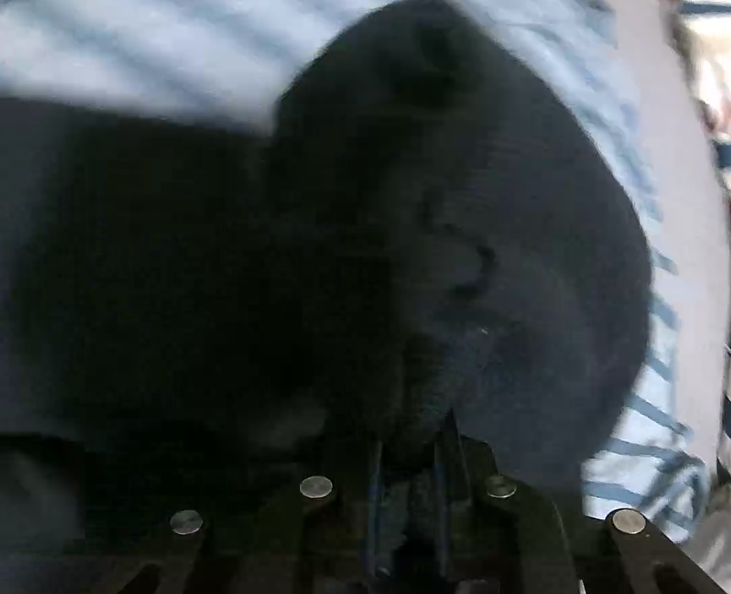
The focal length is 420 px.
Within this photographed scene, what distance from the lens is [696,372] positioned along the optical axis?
0.37 metres

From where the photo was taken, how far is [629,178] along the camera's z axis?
0.953ft

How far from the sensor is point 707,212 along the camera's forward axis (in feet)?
1.28

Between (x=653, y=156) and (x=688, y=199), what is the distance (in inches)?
3.76

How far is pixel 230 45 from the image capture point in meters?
0.17

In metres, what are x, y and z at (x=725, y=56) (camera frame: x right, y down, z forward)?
(0.514, -0.358, 0.359)

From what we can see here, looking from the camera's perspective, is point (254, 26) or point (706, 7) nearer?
point (254, 26)

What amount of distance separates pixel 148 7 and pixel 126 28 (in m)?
0.02

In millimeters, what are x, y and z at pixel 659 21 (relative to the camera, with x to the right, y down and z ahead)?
(394, -387, 376)

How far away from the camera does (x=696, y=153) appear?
0.38 m

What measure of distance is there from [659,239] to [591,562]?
360 mm

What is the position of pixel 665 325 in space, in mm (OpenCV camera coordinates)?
(274, 27, 313)

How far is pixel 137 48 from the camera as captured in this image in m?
0.15

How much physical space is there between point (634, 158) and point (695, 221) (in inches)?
6.41

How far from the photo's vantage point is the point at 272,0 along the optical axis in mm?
179

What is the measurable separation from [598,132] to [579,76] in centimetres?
5.1

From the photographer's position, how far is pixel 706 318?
375 mm

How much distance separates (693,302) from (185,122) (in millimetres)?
481

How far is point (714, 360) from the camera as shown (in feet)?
1.30
